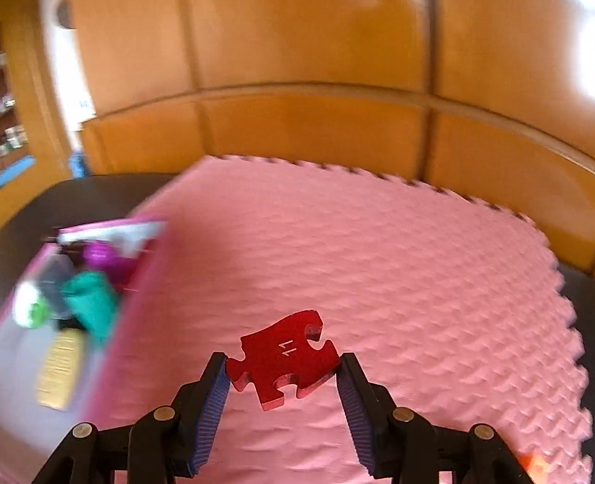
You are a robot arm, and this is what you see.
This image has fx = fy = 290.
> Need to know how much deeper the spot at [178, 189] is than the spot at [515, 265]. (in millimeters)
around 147 millimetres
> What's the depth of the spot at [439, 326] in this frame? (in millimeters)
around 209 millimetres
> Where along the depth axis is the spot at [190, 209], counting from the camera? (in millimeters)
around 359 millimetres
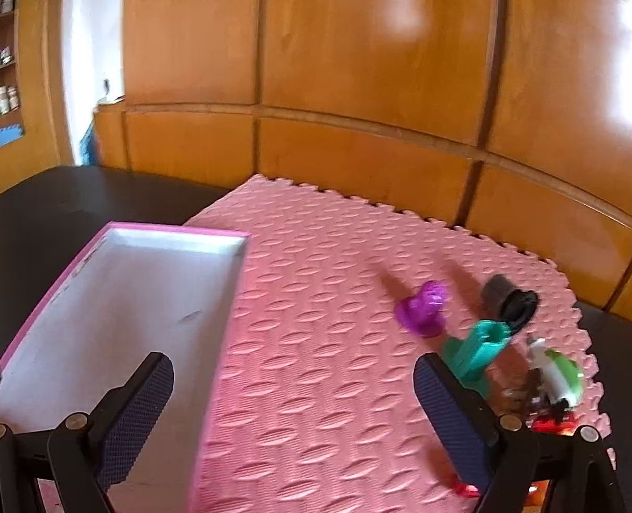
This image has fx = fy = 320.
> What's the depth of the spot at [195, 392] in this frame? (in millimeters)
around 217 millimetres
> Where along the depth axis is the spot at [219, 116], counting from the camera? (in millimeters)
around 554 millimetres
